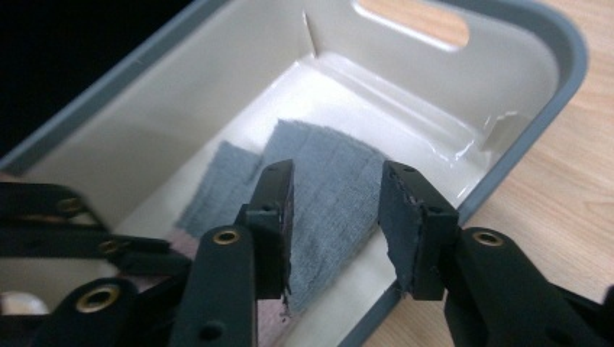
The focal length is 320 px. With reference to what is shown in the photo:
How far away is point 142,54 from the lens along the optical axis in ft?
0.614

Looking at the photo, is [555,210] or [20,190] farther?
[555,210]

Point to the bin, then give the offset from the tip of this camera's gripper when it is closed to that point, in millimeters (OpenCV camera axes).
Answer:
(565, 80), offset (87, -43, 3)

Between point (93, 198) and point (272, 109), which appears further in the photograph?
point (272, 109)

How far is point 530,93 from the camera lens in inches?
5.74

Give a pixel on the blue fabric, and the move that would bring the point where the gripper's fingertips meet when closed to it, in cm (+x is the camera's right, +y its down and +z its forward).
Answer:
[326, 174], offset (0.4, -0.8, 8.2)

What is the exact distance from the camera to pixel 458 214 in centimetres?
7.3

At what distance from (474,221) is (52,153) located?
0.813ft

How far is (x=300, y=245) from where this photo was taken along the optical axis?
18.4 cm

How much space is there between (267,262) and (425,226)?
39 millimetres

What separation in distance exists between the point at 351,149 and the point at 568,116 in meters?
0.138

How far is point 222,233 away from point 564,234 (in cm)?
18.6

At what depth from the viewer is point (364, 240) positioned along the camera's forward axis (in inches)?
7.23

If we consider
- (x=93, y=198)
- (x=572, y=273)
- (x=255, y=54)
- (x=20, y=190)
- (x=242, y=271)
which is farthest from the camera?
(x=255, y=54)

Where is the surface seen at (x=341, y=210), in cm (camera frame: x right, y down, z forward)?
(2.1, 2.1, 18.5)

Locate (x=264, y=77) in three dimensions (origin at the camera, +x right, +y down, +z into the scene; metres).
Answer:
(-0.033, -0.079, 0.254)

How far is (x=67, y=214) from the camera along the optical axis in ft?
0.397

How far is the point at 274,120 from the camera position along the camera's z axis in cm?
24.6

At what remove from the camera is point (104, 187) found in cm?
21.2
